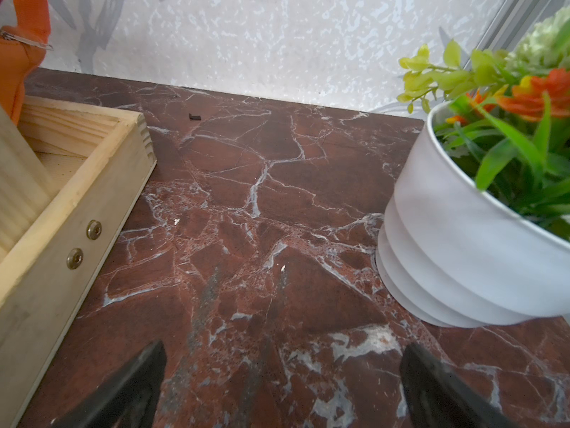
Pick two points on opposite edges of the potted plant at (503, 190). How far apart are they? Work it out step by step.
Physical span ≈ 16.6 cm
Edges: (503, 51), (503, 324)
Span in pixels = 324 - 51 = 273 px
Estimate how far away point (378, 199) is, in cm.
27.1
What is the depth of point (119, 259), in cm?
18.5
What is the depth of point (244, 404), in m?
0.142
